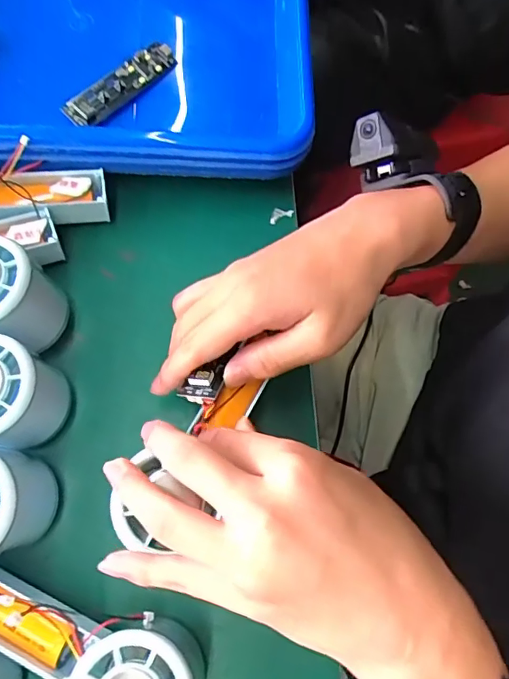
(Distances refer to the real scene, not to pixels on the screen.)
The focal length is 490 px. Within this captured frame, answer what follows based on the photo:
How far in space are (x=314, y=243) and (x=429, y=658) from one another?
193 mm

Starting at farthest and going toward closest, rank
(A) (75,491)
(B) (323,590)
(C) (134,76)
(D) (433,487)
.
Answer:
(D) (433,487)
(C) (134,76)
(A) (75,491)
(B) (323,590)

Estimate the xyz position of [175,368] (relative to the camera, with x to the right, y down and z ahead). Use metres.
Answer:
(-0.044, 0.016, 0.277)

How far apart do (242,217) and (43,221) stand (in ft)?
0.444

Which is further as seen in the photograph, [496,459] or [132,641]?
[496,459]

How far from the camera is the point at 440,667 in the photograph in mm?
190

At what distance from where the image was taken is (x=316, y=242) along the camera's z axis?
263mm

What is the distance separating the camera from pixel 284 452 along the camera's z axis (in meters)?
0.202

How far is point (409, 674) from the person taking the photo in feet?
0.626

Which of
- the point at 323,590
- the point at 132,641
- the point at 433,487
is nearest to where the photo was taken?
the point at 323,590

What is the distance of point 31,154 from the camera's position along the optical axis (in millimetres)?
320

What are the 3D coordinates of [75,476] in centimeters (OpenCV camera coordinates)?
(-10.9, 8.4, 30.0)

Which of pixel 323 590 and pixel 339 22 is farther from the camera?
pixel 339 22

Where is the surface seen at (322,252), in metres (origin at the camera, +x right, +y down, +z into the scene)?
(0.036, -0.046, 0.259)

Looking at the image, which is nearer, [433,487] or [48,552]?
[48,552]

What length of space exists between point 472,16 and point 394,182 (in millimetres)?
293

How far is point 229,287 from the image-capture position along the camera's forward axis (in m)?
0.265

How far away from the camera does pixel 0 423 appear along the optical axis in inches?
9.84

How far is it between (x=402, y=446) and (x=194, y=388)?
9.36 inches

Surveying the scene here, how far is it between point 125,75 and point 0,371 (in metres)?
0.229

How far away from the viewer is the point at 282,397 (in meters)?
0.323

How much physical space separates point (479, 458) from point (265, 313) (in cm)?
16.1

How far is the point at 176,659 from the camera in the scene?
0.737ft
